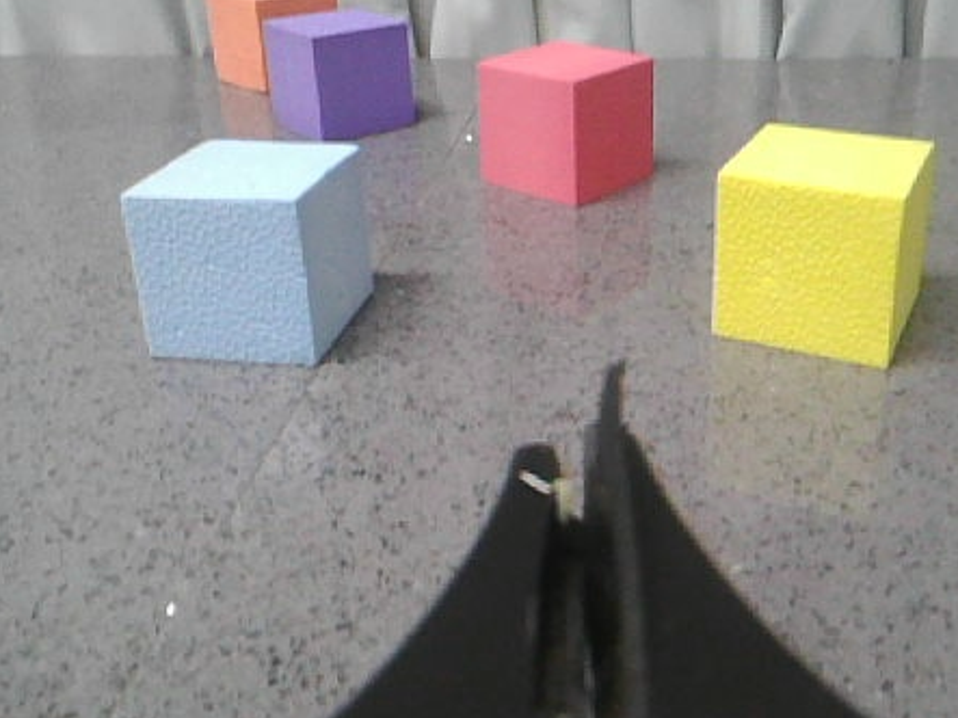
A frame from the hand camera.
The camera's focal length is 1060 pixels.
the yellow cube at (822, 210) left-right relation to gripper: Right
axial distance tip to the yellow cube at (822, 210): 0.219 m
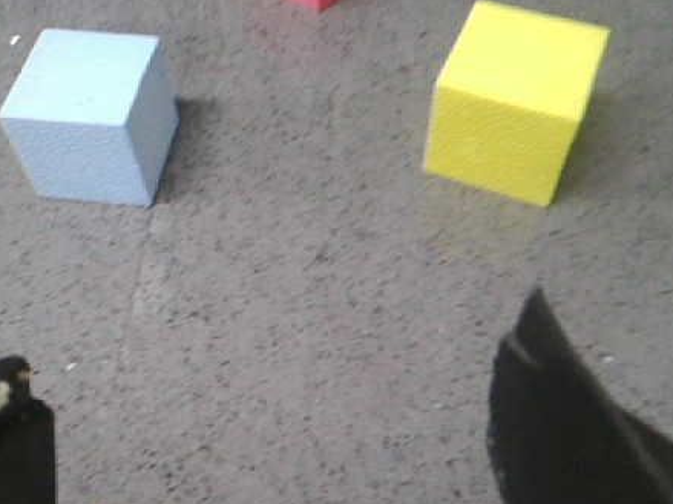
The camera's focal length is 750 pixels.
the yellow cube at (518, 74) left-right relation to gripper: Right
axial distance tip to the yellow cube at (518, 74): 0.223 m
